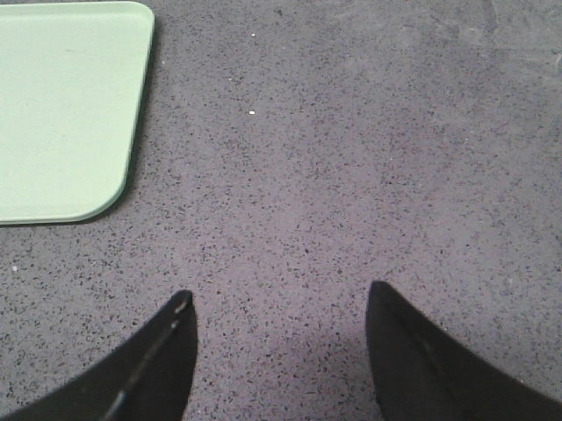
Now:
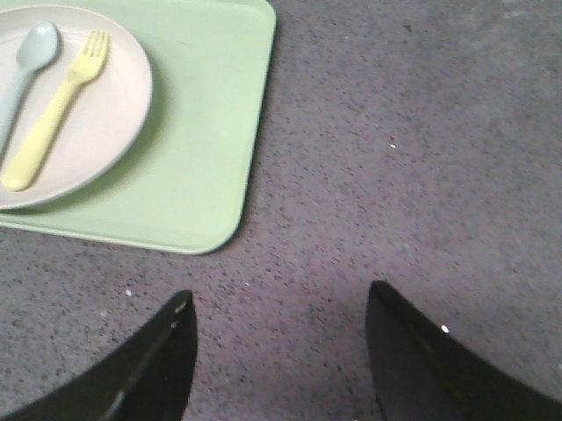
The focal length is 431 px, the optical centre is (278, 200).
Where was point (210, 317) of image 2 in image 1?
[100, 274]
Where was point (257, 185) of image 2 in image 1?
[145, 154]
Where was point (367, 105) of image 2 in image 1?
[246, 75]
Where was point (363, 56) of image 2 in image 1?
[240, 39]
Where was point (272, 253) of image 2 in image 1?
[162, 208]
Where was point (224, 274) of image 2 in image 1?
[113, 234]
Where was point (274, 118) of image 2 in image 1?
[159, 98]
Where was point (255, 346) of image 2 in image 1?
[148, 292]
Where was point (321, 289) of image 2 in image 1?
[212, 231]
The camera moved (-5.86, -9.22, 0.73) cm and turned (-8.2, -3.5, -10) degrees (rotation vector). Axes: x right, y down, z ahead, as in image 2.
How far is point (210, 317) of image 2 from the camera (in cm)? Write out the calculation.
Match in image 1: (100, 274)
Lens distortion: small
With the camera's turn undone = (100, 274) rotated by (8.2, 3.5, 10) degrees = (127, 182)
Disparity in y = 182 − 317 = -135 px
Pixels from centre = 182 − 200 = -18 px
Depth = (focal length × move down − pixels from centre × move ahead) / disparity = (431 × (-9.22) − (-18) × 0.73) / (-135) = (-3973.82 − (-13.14)) / (-135) = -3960.68 / (-135) = 29.3 cm
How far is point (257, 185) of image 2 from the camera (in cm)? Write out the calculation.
Match in image 1: (145, 154)
Lens distortion: small
With the camera's turn undone = (145, 154) rotated by (8.2, 3.5, 10) degrees = (185, 71)
Disparity in y = 71 − 185 = -114 px
Pixels from centre = 71 − 200 = -129 px
Depth = (focal length × move down − pixels from centre × move ahead) / disparity = (431 × (-9.22) − (-129) × 0.73) / (-114) = (-3973.82 − (-94.17)) / (-114) = -3879.65 / (-114) = 34.0 cm
